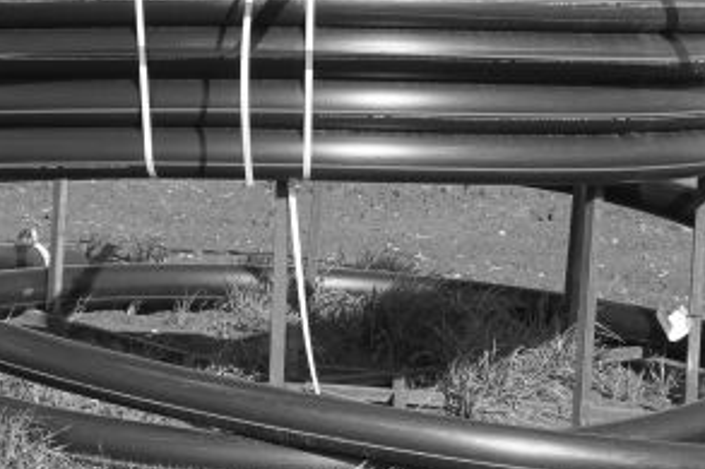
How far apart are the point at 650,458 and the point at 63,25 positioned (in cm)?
201

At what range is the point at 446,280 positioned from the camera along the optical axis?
8.03 m

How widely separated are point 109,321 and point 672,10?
3.15m

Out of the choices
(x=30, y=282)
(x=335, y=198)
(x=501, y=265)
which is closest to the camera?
(x=30, y=282)

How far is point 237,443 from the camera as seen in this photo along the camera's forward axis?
505cm

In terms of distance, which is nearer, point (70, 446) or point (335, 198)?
point (70, 446)

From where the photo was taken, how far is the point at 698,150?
227 inches

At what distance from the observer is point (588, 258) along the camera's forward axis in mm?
5811

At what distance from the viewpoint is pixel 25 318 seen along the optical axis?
7.43 meters

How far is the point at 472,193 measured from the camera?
12543mm

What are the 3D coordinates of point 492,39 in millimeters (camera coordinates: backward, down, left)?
(-5360, -544, -390)

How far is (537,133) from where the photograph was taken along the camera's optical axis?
545cm

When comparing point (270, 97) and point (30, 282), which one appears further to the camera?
point (30, 282)

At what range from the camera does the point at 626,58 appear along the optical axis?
18.1ft

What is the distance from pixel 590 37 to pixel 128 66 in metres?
1.32

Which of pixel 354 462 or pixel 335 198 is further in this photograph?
pixel 335 198

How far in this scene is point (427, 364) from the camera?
733cm

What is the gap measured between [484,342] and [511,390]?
455 mm

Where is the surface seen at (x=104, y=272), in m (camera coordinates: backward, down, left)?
(-7.86, 0.16, 1.02)

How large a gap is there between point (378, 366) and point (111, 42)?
2.34 m

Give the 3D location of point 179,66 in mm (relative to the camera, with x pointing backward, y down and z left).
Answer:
(-5308, -468, 481)

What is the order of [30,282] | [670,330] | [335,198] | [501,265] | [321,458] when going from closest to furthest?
[321,458] < [670,330] < [30,282] < [501,265] < [335,198]

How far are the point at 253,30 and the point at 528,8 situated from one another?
30.4 inches
